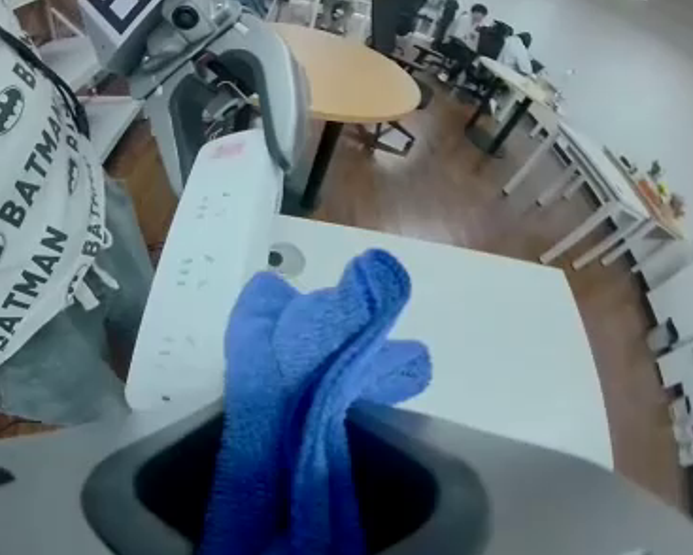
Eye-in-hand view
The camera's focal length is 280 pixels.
distance from the power strip at (199, 274) to the cloth at (293, 472) is roughly 0.096 m
Between the power strip at (199, 274) and the cloth at (293, 472), the one lying at greater depth is the power strip.
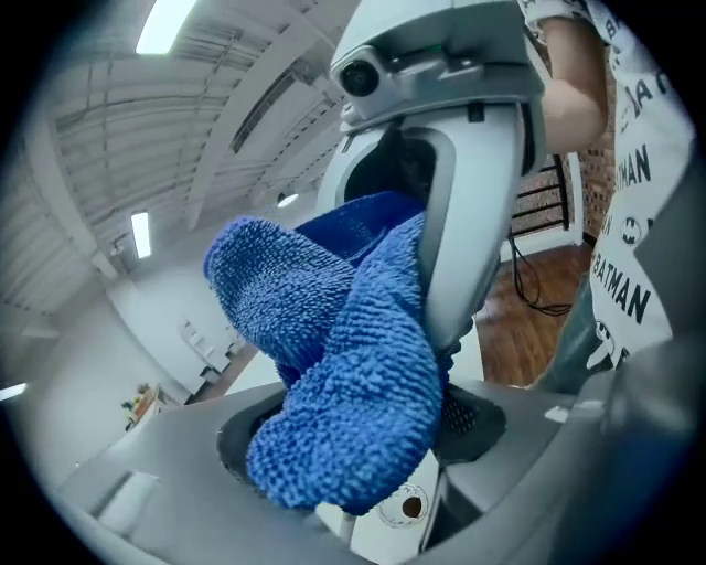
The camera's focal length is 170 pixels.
distance from the surface at (392, 135) to the surface at (473, 354) is roughly 0.312 m
Between the surface at (392, 135) and the surface at (473, 354), the one lying at greater depth is the surface at (473, 354).
